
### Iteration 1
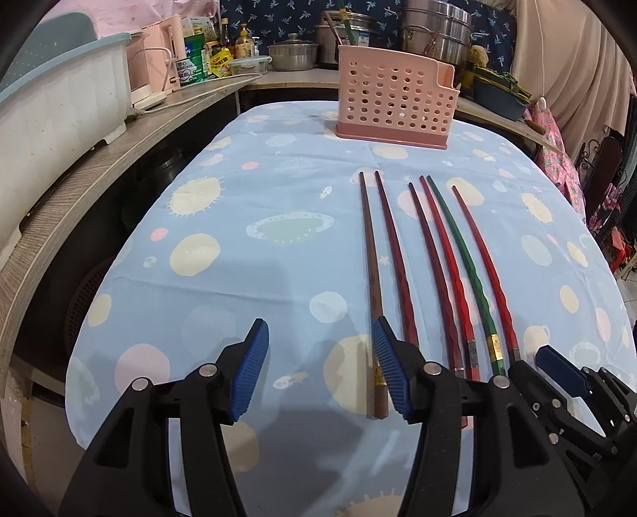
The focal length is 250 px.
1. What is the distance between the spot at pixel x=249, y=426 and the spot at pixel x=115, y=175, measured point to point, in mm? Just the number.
286
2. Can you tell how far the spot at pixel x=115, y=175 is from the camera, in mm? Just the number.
197

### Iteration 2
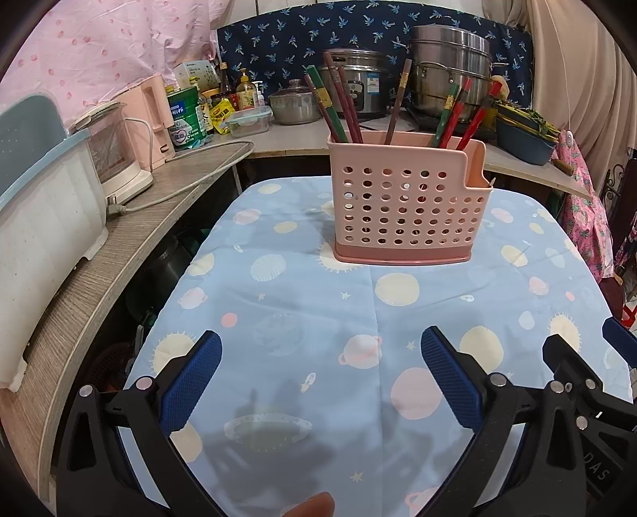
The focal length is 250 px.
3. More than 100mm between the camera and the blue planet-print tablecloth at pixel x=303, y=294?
yes
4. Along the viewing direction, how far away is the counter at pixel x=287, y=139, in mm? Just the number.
600
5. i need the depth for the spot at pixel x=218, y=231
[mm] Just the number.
373
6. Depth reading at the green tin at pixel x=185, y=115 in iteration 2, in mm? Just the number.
566
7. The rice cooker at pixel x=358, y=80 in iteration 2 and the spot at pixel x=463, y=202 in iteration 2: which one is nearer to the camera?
spot at pixel x=463, y=202 in iteration 2
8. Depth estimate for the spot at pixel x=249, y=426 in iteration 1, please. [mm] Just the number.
110
